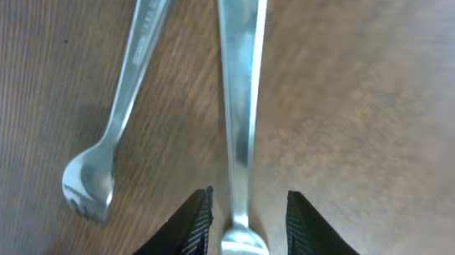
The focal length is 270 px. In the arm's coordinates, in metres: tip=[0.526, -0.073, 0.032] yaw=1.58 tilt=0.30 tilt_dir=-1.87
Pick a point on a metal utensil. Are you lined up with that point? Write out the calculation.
Metal utensil: pixel (89, 175)
Spot straight below the gripper: (265, 158)
Error right in the picture ≈ -0.087 m
Error up in the picture ≈ -0.016 m
Picture right, in the arm's axes = (cos(yaw), sin(yaw)) = (cos(1.58), sin(1.58)) = (-0.009, 1.000)
Picture up, in the arm's axes = (-sin(yaw), cos(yaw)) = (-1.000, -0.009)
Move = error right × picture right + error up × picture up = -0.087 × (-0.009, 1.000) + (-0.016) × (-1.000, -0.009) = (0.017, -0.087) m
Goal = tip + move = (0.526, -0.073) + (0.017, -0.087) = (0.543, -0.160) m
Distance to move = √(0.017² + (-0.087)²) = 0.089 m
Lined up (within 0.02 m)? 0.089 ≥ 0.02, so no
